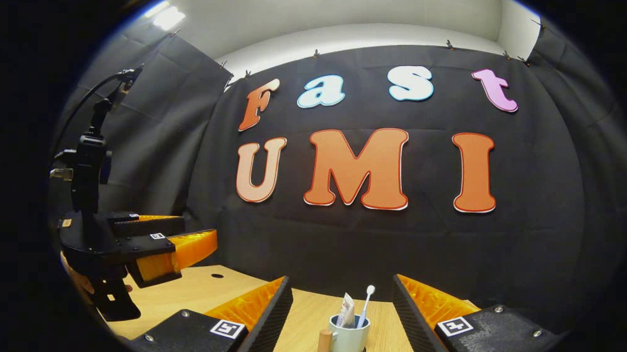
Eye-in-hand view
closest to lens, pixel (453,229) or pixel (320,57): Pixel (453,229)
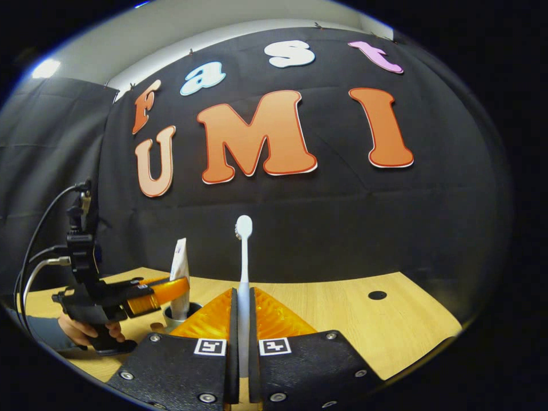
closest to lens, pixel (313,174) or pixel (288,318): Pixel (288,318)
